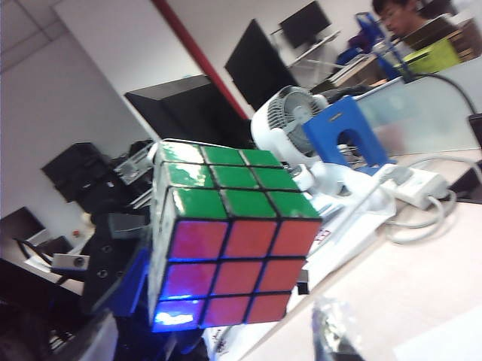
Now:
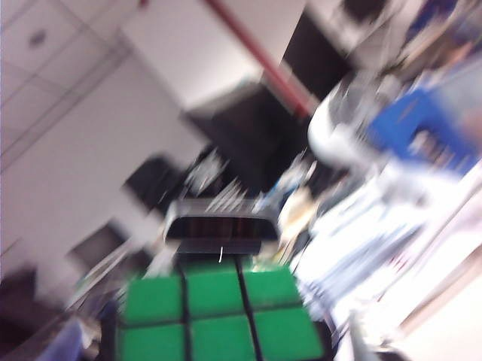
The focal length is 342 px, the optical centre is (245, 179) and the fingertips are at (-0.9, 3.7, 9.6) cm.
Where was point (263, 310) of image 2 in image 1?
[258, 167]
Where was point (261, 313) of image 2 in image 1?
[257, 168]
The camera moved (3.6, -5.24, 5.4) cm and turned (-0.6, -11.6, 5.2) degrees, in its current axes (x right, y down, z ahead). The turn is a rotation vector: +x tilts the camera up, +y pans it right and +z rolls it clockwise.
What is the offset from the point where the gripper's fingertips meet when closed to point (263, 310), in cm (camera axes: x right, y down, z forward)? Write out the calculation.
Same point in image 1: (258, 167)
Lens distortion: small
With the camera's turn undone = (258, 167) rotated by (0.6, 11.6, -5.2) degrees = (327, 159)
Shift in y = 159 - 310 = -151 px
Pixels from centre = 159 - 179 = -20 px
Depth = (focal length * move down - pixels from centre * move ahead) / shift = (342 * (-5.24) - (-20) * 5.4) / (-151) = (-1792.08 - (-108)) / (-151) = -1684.08 / (-151) = 11.2 cm
Right of the camera = (x - centre x) * depth / focal length = (263 - 245) * 11.2 / 342 = 0.6 cm
Down from the camera = (y - centre y) * depth / focal length = (310 - 179) * 11.2 / 342 = 4.3 cm
From the fingertips = (right, down, depth) - fingertips = (0.6, 4.3, 11.2) - (-0.9, 3.7, 9.6) = (1.5, 0.6, 1.6) cm
Between the fingers? maybe
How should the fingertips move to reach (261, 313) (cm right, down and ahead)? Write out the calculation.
Same point in image 1: (257, 168)
Lens distortion: small
With the camera's turn undone = (257, 168) rotated by (0.6, 11.6, -5.2) degrees = (326, 160)
Shift in y = 160 - 313 = -153 px
Pixels from centre = 160 - 179 = -19 px
Depth = (focal length * move down - pixels from centre * move ahead) / shift = (342 * (-5.24) - (-19) * 5.4) / (-153) = (-1792.08 - (-102.6)) / (-153) = -1689.48 / (-153) = 11.0 cm
Right of the camera = (x - centre x) * depth / focal length = (261 - 245) * 11.0 / 342 = 0.5 cm
Down from the camera = (y - centre y) * depth / focal length = (313 - 179) * 11.0 / 342 = 4.3 cm
From the fingertips = (right, down, depth) - fingertips = (0.5, 4.3, 11.0) - (-0.9, 3.7, 9.6) = (1.4, 0.6, 1.4) cm
Between the fingers? maybe
